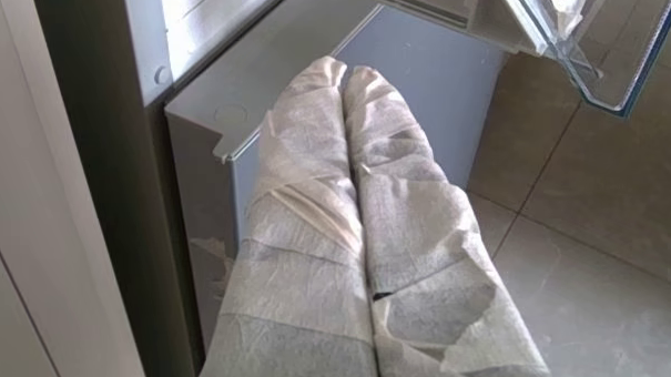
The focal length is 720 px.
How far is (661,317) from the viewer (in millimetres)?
1294

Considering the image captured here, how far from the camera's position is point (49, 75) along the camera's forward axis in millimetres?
348

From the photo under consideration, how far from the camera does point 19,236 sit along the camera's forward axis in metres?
0.382

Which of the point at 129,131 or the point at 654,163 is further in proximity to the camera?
the point at 654,163

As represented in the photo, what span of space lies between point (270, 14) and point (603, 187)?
115.7 centimetres

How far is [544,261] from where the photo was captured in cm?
135.0

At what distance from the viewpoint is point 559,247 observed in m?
1.373

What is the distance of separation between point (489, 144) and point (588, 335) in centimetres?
43.2

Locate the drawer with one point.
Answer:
(632, 65)

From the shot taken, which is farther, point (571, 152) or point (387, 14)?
point (571, 152)

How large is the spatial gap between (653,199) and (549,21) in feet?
4.039

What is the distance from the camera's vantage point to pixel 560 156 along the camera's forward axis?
1511mm

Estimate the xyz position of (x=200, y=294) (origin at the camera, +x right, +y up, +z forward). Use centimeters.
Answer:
(-10.2, -7.8, 54.2)

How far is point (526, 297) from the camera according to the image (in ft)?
4.273

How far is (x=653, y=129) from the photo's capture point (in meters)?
1.574

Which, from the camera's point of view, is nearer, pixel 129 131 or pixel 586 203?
pixel 129 131

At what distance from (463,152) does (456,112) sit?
18.3 centimetres

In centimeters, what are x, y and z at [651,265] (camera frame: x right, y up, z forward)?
(56.2, -13.4, 135.7)
